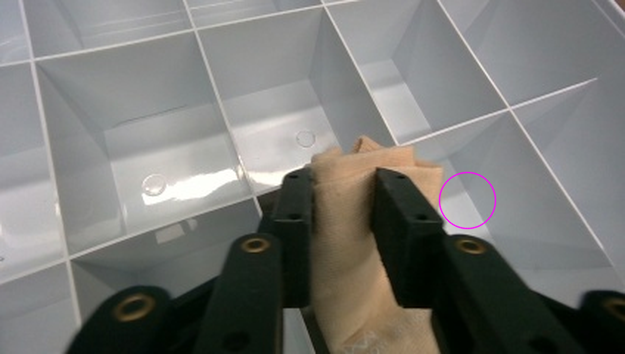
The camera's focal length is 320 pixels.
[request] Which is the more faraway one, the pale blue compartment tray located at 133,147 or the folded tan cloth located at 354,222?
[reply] That's the pale blue compartment tray.
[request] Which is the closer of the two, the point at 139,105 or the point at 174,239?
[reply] Closer: the point at 174,239
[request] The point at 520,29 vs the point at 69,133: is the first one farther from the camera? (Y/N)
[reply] Y.
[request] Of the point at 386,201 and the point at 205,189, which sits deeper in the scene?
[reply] The point at 205,189, I'd say.
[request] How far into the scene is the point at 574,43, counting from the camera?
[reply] About 6.6 in from the camera.
